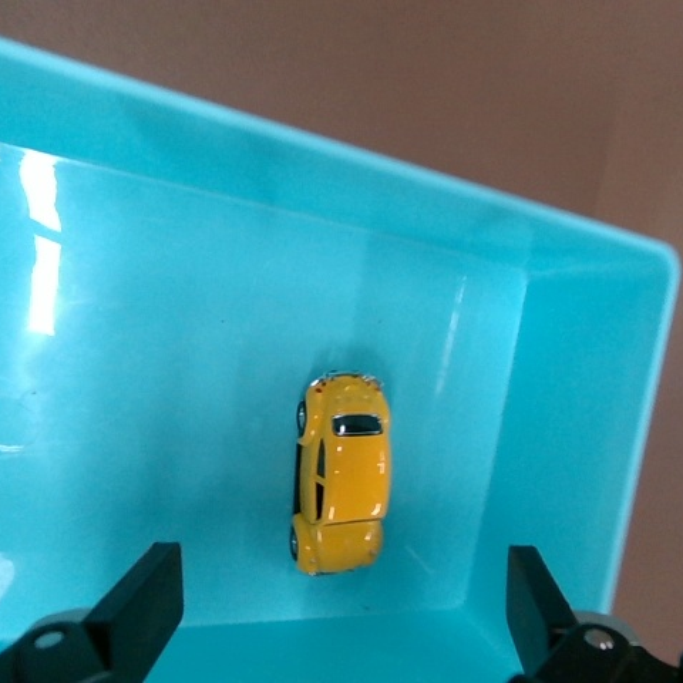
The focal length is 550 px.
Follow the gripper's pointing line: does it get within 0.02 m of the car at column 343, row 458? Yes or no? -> Yes
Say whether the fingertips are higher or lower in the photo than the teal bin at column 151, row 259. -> In the photo, the fingertips appear lower than the teal bin at column 151, row 259.
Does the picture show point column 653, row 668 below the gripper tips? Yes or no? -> Yes.
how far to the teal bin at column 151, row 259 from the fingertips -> That's about 0.153 m.
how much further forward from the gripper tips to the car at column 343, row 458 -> 0.081 m forward.
